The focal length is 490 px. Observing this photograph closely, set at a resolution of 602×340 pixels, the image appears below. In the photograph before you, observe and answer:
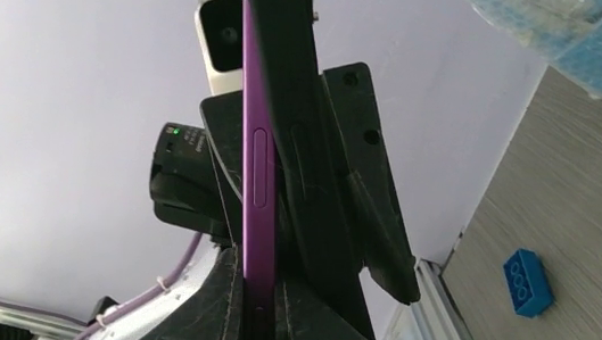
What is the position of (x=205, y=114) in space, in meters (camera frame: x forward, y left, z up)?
(0.229, 0.045, 0.026)

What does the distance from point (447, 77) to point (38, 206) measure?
649 millimetres

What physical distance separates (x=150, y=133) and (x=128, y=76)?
8.6cm

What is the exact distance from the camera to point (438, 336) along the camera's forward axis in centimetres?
67.6

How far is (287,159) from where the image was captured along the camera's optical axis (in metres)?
0.115

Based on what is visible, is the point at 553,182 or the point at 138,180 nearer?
the point at 553,182

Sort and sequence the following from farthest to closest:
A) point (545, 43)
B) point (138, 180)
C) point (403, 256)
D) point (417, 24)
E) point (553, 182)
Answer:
point (138, 180)
point (417, 24)
point (553, 182)
point (545, 43)
point (403, 256)

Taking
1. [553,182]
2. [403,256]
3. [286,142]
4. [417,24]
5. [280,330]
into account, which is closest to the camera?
[280,330]

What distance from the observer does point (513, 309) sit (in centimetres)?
53.8

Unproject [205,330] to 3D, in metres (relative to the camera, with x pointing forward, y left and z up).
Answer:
(0.083, 0.017, -0.028)

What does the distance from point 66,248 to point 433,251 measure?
0.602 m

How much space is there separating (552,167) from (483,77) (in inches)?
7.81

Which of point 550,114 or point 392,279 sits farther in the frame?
point 550,114

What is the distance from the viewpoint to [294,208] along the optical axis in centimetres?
11.5

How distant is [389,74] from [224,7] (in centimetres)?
48.6

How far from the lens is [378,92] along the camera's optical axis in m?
0.705

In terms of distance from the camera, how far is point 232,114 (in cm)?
22.6

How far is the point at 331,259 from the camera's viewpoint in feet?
0.383

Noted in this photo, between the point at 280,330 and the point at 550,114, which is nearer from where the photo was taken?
the point at 280,330

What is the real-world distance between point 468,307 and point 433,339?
0.095 meters

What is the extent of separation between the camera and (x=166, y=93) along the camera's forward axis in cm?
69.8

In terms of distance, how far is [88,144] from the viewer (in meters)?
0.722

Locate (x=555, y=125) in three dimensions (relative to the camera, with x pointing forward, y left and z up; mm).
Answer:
(566, -282, 48)
